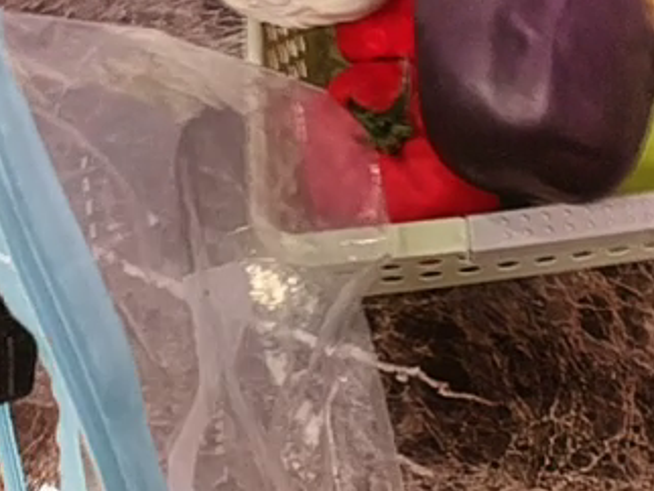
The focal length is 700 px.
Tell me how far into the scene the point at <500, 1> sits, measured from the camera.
0.170m
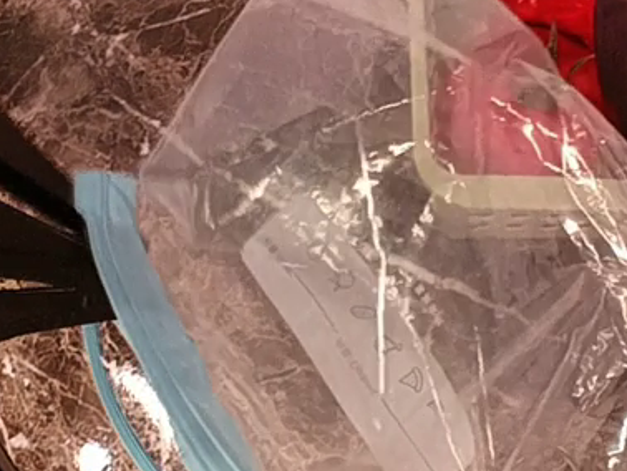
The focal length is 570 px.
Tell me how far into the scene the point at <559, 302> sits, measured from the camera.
0.190m
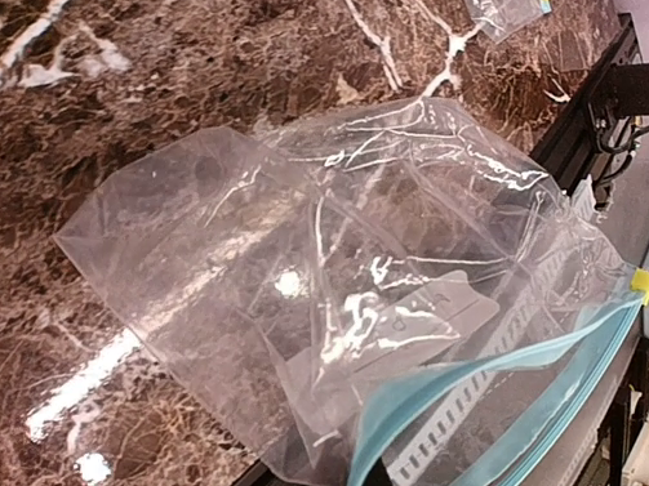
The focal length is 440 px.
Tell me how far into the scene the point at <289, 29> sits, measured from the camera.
0.193m
